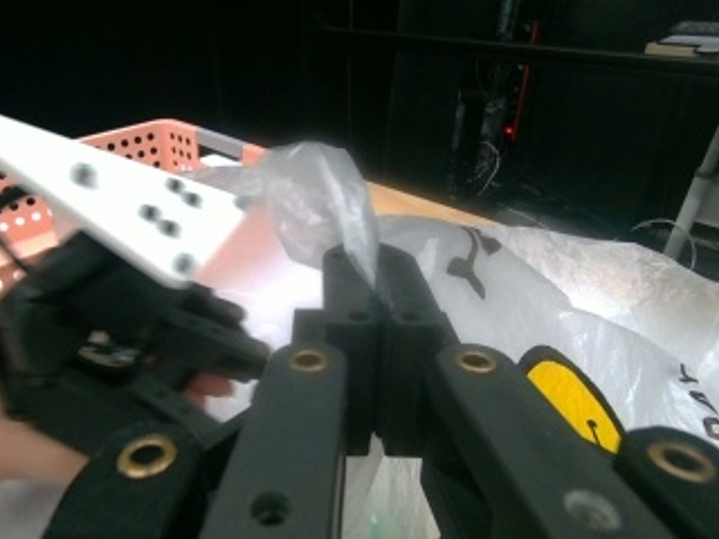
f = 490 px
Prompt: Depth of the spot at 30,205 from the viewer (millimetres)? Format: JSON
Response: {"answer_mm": 444}

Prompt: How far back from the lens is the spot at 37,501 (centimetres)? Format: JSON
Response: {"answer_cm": 23.1}

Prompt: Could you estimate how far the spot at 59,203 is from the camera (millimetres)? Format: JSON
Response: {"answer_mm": 132}

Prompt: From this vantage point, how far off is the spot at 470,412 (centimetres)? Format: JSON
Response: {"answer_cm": 6.4}

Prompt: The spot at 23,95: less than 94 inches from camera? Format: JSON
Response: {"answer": true}

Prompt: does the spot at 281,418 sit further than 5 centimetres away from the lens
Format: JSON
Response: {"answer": true}

